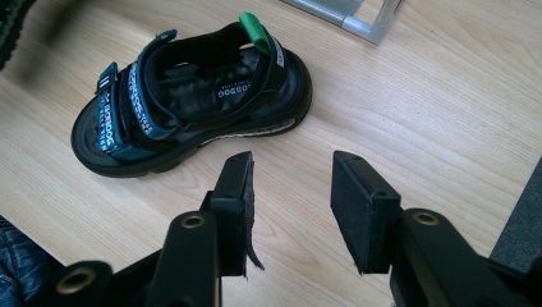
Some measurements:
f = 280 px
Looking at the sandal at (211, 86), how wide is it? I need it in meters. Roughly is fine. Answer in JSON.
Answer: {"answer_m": 0.08}
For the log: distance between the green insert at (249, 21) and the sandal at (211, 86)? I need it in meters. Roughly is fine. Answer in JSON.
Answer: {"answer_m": 0.08}
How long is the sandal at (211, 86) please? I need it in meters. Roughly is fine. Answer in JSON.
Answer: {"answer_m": 0.18}
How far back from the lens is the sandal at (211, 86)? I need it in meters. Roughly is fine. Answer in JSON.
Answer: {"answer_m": 0.22}
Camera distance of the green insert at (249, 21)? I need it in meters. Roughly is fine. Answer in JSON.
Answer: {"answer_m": 0.14}
